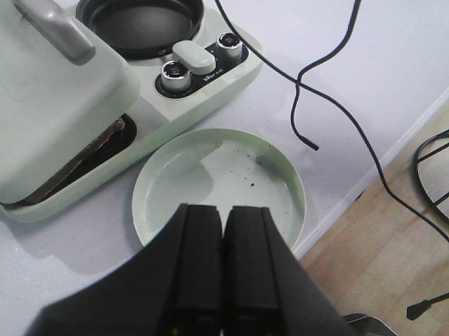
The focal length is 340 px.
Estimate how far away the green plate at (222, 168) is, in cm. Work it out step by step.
Real size ≈ 18.2 cm
Edge pixels: (136, 185), (303, 189)
Size in the image = √((303 − 136)² + (189 − 185)²) = 167 px
Distance from the camera = focal length × real size ÷ size in the image = 340 × 18.2 ÷ 167 = 37.1 cm
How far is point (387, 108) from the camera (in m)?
0.48
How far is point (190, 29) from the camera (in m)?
0.45
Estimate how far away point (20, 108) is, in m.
0.30
